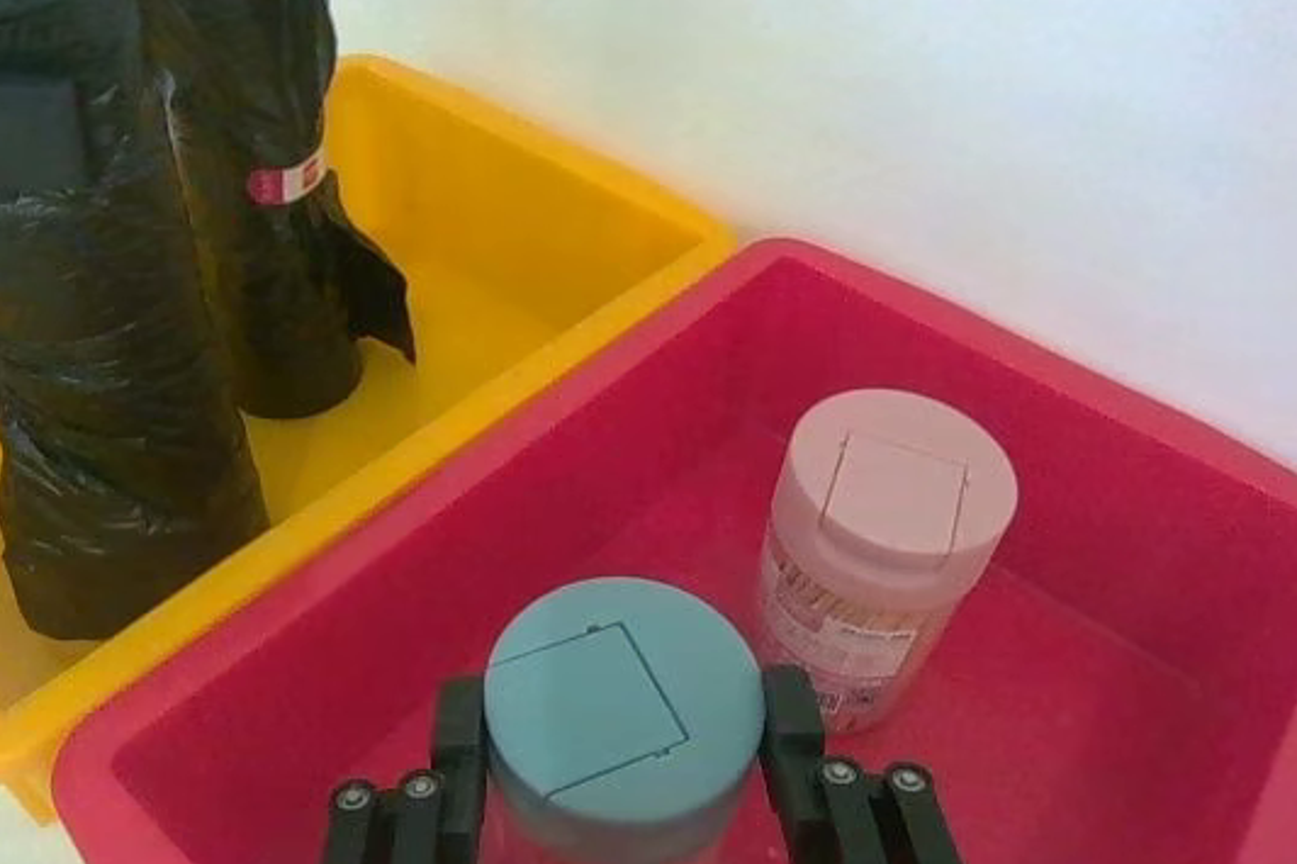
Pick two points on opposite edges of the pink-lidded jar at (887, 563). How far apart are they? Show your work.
Physical size ~ 4.8 cm
Edge pixels: (775, 489), (957, 610)
Apparent size = sqrt((957 - 775)**2 + (610 - 489)**2) = 219 px
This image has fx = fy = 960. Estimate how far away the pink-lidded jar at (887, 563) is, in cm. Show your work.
Distance from the camera = focal length * physical size / apparent size = 960 * 4.8 / 219 = 21.0 cm
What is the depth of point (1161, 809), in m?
0.233
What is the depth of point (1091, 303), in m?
0.253
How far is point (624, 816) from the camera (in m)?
0.150
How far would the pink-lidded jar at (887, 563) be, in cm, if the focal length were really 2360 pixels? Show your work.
Distance from the camera = focal length * physical size / apparent size = 2360 * 4.8 / 219 = 51.7 cm
